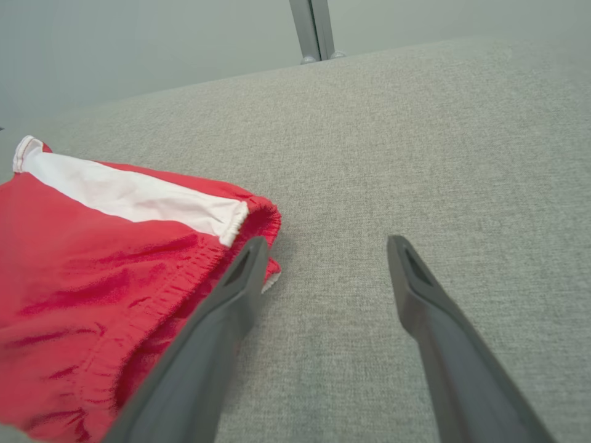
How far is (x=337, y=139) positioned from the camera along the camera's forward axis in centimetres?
22.8

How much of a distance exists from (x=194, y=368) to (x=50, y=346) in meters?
0.12

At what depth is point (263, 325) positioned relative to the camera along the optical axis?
0.15m

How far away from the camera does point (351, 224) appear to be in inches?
6.95

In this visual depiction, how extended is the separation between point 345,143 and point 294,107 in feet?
0.26

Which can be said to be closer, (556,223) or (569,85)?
(556,223)

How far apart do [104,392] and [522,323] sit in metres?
0.17

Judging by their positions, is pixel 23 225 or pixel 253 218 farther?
pixel 23 225

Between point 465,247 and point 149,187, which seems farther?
point 149,187

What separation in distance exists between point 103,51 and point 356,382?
890 millimetres

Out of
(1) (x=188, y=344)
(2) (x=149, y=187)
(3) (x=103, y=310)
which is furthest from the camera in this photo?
(2) (x=149, y=187)

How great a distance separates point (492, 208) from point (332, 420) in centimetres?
13.5

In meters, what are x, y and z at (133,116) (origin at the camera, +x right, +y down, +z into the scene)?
(-0.183, -0.119, 0.354)

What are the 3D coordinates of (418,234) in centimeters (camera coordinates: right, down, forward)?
(6.8, 0.7, 16.3)

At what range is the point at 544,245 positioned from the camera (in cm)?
14.2

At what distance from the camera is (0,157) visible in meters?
0.38

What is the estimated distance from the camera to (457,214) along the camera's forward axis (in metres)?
0.16

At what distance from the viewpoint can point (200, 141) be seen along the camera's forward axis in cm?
27.2

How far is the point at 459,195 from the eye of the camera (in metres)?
0.17

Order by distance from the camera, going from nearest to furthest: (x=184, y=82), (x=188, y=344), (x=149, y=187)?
(x=188, y=344), (x=149, y=187), (x=184, y=82)

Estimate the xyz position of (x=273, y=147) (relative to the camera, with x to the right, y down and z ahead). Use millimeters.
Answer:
(-17, -58, 240)

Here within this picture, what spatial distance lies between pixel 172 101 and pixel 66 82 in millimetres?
657

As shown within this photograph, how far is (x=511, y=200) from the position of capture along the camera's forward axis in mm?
161
